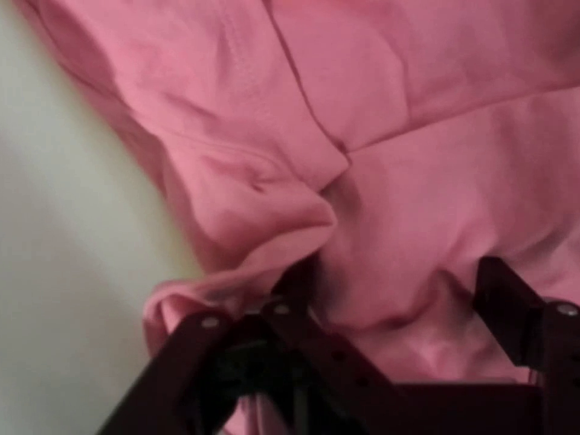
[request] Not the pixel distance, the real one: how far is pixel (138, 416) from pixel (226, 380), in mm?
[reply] 31
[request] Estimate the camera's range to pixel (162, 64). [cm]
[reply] 13.3
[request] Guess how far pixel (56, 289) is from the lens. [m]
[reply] 0.123
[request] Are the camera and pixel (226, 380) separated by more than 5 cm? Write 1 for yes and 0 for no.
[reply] 1
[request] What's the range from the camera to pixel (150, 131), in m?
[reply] 0.137
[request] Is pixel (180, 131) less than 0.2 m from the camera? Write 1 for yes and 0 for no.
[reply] 1
